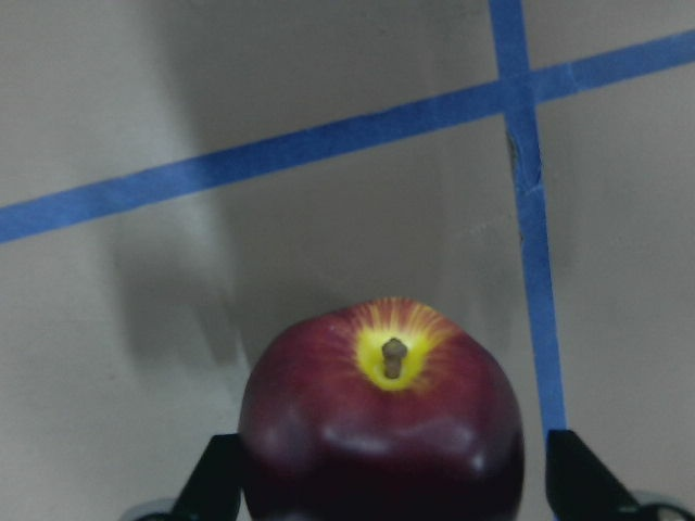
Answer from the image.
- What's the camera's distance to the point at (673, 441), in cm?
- Its depth is about 21.6 cm.
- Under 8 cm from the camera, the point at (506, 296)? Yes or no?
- No.
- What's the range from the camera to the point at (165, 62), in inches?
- 5.5 in or so.
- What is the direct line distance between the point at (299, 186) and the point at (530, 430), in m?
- I'd say 0.134 m.
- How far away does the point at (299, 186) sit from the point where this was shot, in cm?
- Around 15.6 cm.
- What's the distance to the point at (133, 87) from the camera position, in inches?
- 5.5 in from the camera.
